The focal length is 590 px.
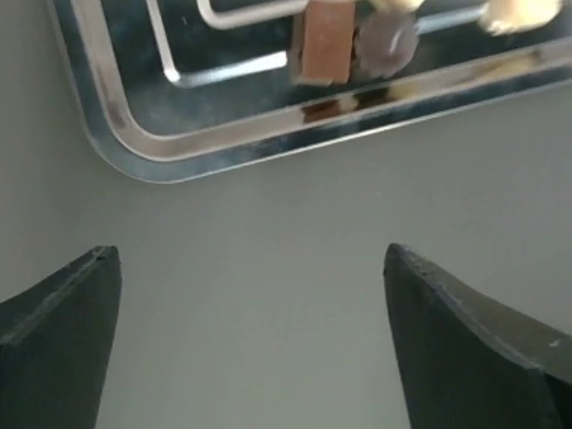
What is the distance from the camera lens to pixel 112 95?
0.26 metres

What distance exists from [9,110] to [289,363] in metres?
0.18

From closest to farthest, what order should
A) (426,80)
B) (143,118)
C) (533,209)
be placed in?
(143,118), (426,80), (533,209)

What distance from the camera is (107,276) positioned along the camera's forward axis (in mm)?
138

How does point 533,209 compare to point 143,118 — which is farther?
point 533,209

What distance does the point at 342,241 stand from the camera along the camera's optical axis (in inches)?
11.58

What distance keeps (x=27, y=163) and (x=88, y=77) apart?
4.9cm

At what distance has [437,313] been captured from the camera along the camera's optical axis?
0.366 ft

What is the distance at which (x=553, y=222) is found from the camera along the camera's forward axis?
31.3 cm

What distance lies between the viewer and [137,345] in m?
0.28

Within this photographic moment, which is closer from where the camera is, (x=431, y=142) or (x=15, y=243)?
(x=15, y=243)

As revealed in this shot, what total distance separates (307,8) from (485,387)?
200 mm

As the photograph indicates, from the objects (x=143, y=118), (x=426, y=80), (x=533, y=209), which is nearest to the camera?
(x=143, y=118)

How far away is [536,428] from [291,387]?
0.24 metres

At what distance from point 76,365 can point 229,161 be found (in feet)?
0.54

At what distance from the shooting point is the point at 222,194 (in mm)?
279

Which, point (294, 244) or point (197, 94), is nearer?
point (197, 94)

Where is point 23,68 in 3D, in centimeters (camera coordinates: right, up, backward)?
(-11.7, 6.5, -25.2)

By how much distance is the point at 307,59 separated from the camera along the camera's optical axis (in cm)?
25.8

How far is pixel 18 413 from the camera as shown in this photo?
86mm

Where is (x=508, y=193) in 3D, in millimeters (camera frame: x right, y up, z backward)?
(112, 11, -306)

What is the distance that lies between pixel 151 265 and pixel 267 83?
0.335 feet

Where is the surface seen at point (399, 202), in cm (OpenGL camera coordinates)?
(5.6, 0.6, -29.6)
